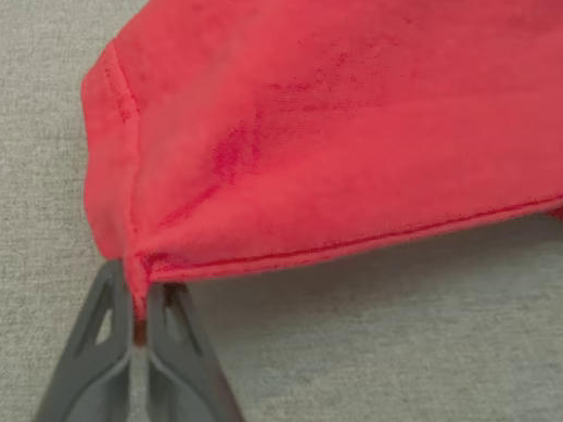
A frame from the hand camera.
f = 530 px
- Tell which is farther away: the spot at [544, 52] or the spot at [445, 154].
- the spot at [544, 52]
- Tell me the distance from the viewpoint to the spot at [137, 104].
- 5.6 in
- Could you work out the distance between the spot at [445, 154] and the spot at [340, 375]?
- 2.5 in
- Depth reading at the spot at [412, 347]?
- 6.0 in
- Find the depth of the spot at [273, 324].
- 5.8 in
